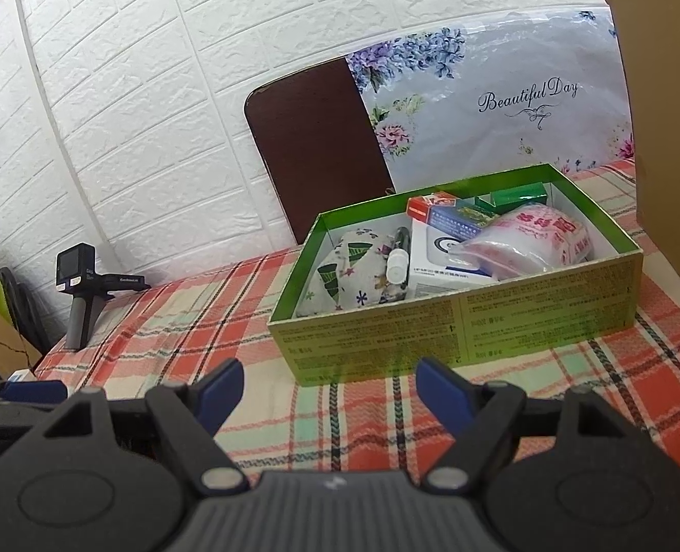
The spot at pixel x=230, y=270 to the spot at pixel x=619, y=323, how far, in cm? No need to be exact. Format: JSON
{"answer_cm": 52}
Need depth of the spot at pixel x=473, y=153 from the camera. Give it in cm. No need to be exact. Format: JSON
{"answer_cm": 50}
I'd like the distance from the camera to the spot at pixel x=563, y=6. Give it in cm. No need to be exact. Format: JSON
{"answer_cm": 39}
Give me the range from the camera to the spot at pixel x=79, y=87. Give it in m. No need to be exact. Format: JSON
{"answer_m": 0.49}
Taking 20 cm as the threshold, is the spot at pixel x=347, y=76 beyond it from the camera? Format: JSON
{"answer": true}
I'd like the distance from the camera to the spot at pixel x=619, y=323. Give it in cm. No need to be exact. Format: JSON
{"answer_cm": 22}
